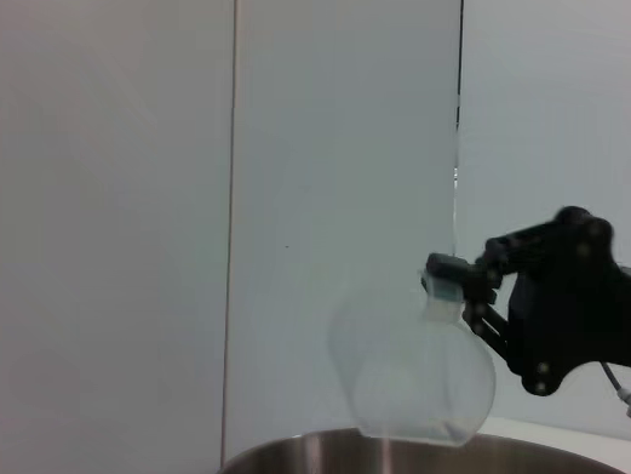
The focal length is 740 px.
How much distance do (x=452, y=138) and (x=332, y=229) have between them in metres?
0.27

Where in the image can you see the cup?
(414,372)

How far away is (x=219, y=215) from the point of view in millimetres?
641

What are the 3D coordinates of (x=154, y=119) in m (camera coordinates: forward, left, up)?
(0.585, 0.128, 0.093)

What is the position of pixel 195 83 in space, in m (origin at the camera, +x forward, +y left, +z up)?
(0.620, 0.100, 0.129)

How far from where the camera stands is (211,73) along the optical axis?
24.94 inches

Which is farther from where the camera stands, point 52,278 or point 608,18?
point 608,18

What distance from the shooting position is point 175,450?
60.6cm

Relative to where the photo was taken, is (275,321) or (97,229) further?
(275,321)

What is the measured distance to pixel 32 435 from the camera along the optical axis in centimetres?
51.1

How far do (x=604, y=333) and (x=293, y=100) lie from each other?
42.6 cm

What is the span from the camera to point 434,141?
91.3cm

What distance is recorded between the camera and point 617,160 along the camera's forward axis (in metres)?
0.83

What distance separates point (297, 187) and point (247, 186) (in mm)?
68

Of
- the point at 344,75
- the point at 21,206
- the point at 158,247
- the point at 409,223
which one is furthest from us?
the point at 409,223

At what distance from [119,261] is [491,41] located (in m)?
0.59

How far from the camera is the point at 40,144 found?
0.51 m

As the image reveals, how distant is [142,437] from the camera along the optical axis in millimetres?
581
